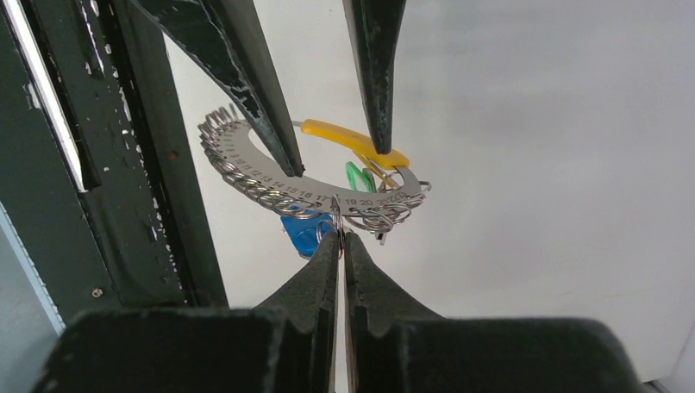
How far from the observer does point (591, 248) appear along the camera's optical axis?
0.485m

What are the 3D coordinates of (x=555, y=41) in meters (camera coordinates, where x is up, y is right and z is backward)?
(0.151, 0.203, -0.359)

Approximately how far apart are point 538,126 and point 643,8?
0.145 metres

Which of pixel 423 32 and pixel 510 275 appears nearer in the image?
pixel 423 32

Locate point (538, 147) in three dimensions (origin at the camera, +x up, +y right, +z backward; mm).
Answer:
(53, 208, -404)

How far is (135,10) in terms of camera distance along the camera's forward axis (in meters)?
0.282

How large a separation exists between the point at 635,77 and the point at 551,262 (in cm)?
23.4

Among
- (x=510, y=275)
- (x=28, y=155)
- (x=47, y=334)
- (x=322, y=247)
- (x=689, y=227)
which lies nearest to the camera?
(x=322, y=247)

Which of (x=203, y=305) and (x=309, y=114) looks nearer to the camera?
(x=309, y=114)

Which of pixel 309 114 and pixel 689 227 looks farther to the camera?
pixel 689 227

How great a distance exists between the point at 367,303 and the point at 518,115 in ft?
1.203

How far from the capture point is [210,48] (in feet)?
0.284

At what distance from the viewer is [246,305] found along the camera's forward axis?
40.9 centimetres

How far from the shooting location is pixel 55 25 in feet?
0.884

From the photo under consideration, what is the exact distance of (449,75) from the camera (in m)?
0.351

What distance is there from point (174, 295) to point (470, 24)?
1.285ft

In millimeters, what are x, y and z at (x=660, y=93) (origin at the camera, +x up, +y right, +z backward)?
(114, 346, -409)

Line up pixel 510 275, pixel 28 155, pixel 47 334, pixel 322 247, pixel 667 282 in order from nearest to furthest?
pixel 322 247 → pixel 28 155 → pixel 47 334 → pixel 510 275 → pixel 667 282

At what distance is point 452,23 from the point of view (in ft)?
1.087

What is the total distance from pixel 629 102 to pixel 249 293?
18.32 inches

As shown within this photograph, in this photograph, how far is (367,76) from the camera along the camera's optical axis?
101 millimetres

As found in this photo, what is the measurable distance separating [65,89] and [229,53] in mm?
285

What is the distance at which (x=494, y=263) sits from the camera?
1.509 ft
